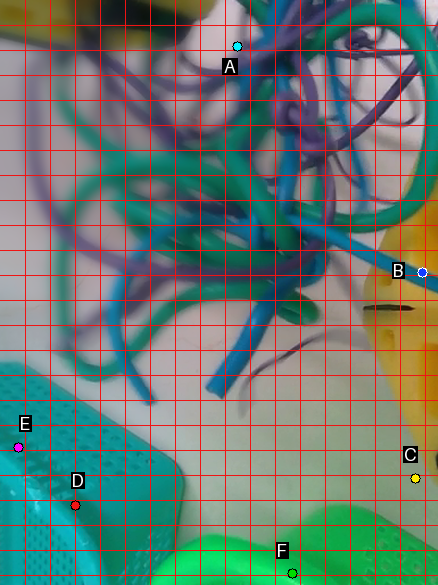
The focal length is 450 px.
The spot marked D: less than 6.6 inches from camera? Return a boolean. False
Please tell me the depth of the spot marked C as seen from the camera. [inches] 8.0
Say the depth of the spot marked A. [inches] 8.7
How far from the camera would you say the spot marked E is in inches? 9.7
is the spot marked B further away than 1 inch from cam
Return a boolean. True
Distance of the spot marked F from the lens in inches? 5.4
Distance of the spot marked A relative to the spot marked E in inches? 9.5
